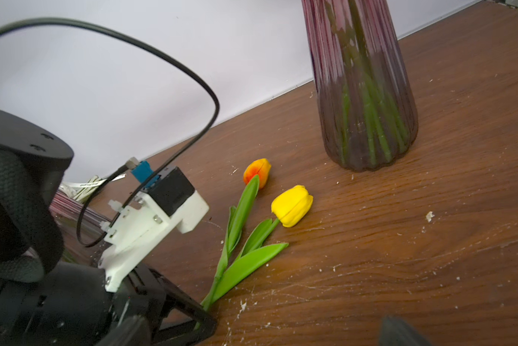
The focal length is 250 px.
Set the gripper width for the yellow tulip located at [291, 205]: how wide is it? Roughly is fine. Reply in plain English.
Approximately 2 inches.
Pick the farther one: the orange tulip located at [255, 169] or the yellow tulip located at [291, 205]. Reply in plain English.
Farther: the orange tulip
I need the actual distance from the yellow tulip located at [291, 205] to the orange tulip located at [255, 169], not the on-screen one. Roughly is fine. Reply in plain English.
It comes to 4 inches.
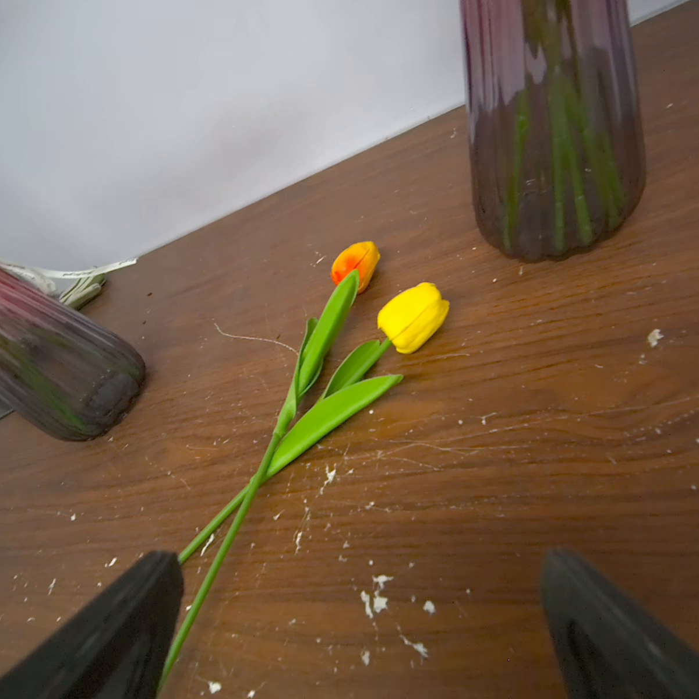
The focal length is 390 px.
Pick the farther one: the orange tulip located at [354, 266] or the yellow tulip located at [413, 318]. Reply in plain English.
Farther: the orange tulip
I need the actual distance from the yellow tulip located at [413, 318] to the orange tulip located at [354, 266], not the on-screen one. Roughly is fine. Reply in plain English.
It comes to 4 inches.
